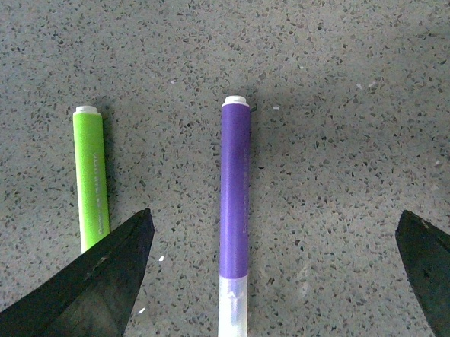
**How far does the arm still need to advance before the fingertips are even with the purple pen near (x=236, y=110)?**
7.7 centimetres

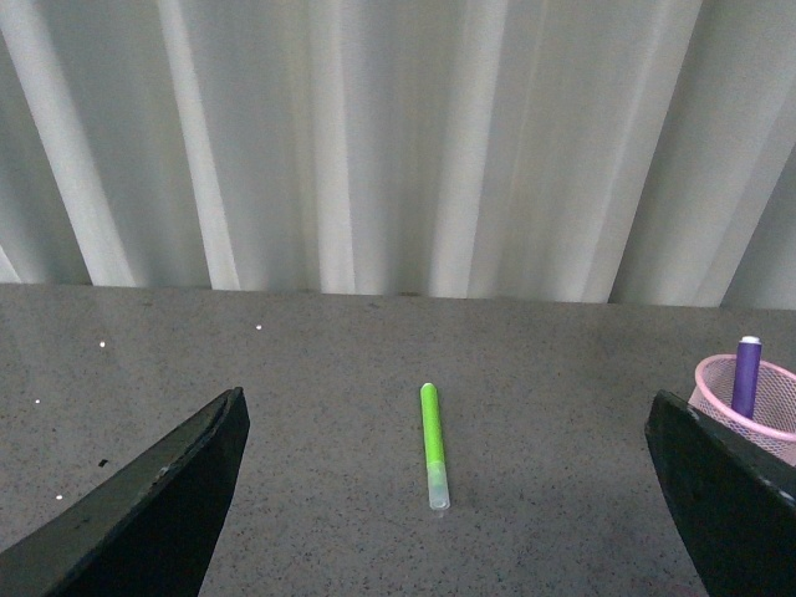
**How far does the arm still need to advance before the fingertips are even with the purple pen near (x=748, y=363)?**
23.7 centimetres

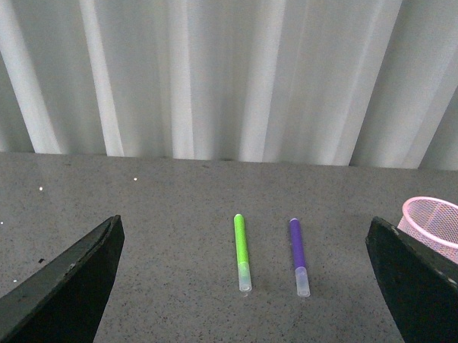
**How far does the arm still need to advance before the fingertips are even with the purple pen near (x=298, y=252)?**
23.5 centimetres

